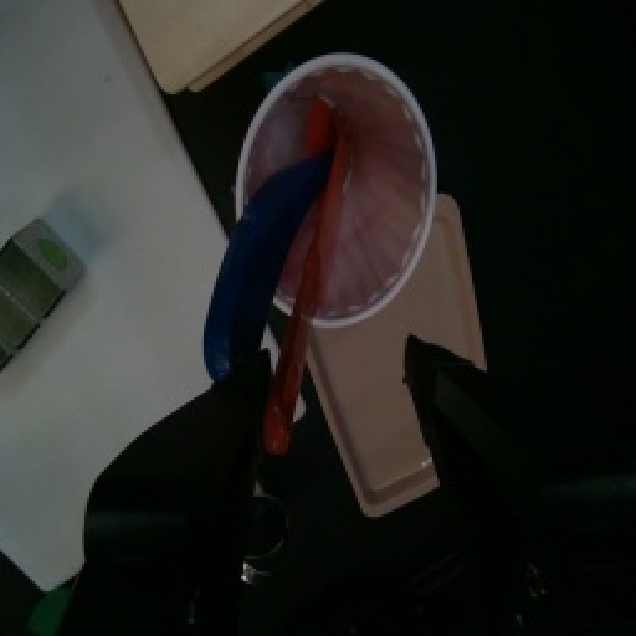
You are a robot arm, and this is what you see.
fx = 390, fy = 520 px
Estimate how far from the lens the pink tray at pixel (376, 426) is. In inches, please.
13.8 in.
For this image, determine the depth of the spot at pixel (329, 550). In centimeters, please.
39.0 cm.
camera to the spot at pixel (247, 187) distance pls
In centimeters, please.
18.2 cm.
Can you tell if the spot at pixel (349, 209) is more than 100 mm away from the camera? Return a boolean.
True
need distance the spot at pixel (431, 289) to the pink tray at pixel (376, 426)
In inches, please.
4.1 in.
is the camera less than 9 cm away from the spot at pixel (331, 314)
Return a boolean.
False
